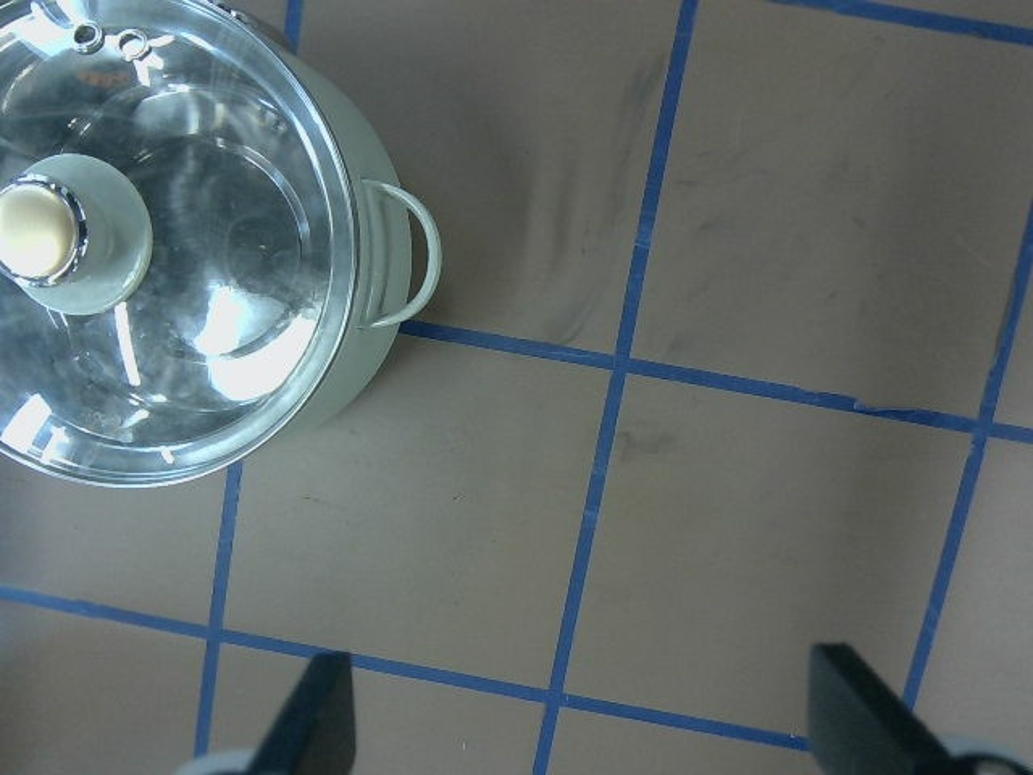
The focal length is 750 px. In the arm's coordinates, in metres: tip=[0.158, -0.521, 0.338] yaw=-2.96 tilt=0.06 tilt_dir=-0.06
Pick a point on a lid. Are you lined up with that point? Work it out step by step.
Lid: at (178, 251)
Spot straight below the gripper: (570, 434)
Offset right in the image ≈ -0.189 m
Offset up in the image ≈ 0.112 m
Image right, in the arm's axes = (cos(yaw), sin(yaw)) = (cos(-2.96), sin(-2.96)) = (-0.984, -0.181)
Image up, in the arm's axes = (-sin(yaw), cos(yaw)) = (0.181, -0.984)
Move = offset right × image right + offset up × image up = -0.189 × (-0.984, -0.181) + 0.112 × (0.181, -0.984) = (0.206, -0.076) m
Target = tip + move = (0.158, -0.521) + (0.206, -0.076) = (0.364, -0.597) m
Length of the move = √(0.206² + (-0.076)²) = 0.220 m
Lined up (within 0.02 m)? 0.220 ≥ 0.02, so no
